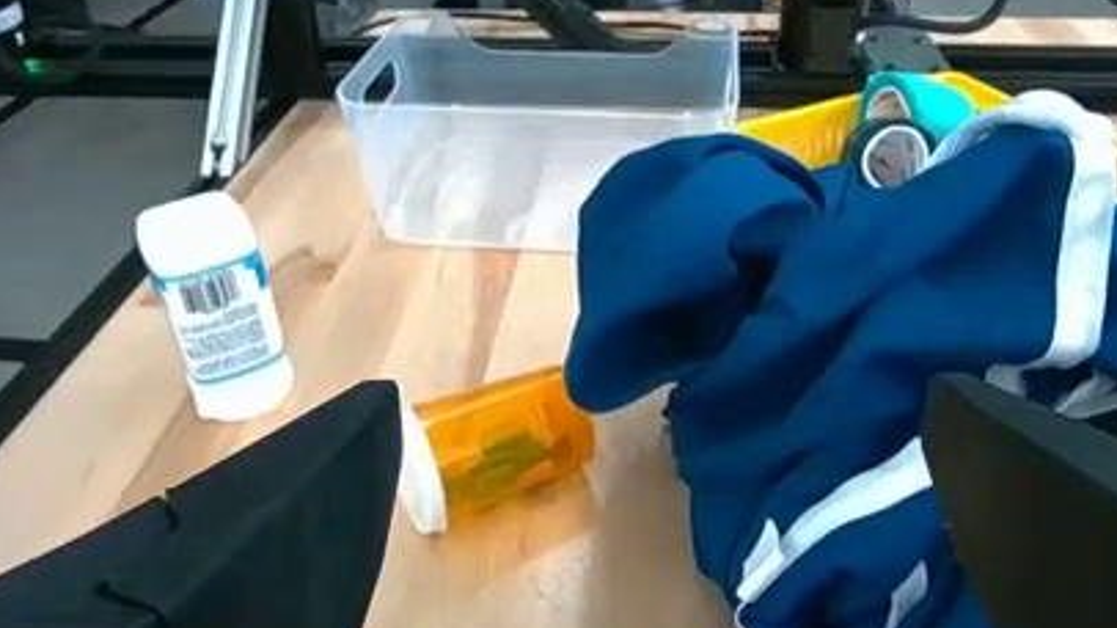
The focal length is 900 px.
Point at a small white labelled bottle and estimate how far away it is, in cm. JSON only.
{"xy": [193, 229], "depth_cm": 33.0}
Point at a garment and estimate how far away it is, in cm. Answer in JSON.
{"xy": [790, 293], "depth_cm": 21.8}
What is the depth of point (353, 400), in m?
0.096
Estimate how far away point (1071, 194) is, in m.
0.202
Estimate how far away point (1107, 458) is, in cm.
8.1
